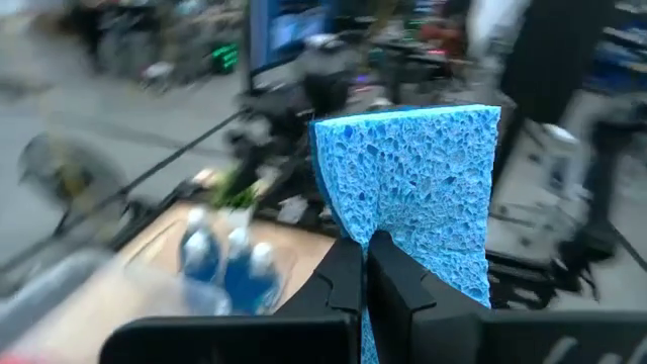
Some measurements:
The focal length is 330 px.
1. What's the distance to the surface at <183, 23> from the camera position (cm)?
~444.8 cm
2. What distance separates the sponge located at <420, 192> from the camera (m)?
~0.104 m
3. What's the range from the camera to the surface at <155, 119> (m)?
~3.637 m
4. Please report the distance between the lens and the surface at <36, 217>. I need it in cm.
~201.5 cm
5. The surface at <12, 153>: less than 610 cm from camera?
yes
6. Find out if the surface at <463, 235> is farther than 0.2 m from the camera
no
